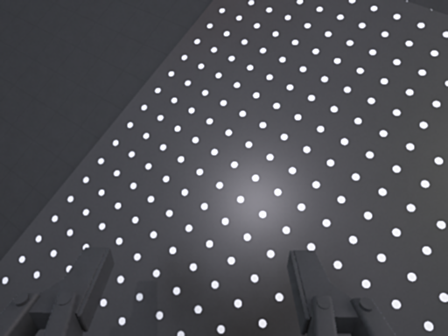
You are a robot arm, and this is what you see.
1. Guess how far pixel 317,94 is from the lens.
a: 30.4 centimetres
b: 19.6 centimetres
b
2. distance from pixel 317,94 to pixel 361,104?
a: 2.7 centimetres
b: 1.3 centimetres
a
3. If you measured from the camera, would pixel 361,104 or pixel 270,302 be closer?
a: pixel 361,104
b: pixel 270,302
b
